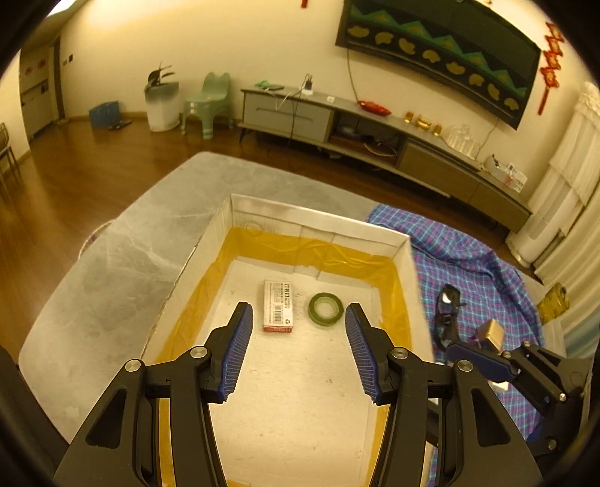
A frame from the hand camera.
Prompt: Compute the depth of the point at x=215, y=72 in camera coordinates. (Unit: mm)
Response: 1428mm

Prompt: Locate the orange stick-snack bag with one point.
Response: no orange stick-snack bag visible

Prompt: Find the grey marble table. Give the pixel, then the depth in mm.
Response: x=124, y=262, 301mm

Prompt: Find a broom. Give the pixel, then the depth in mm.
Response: no broom visible

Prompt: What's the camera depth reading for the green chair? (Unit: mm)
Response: 1396mm

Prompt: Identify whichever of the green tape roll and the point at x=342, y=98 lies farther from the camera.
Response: the point at x=342, y=98

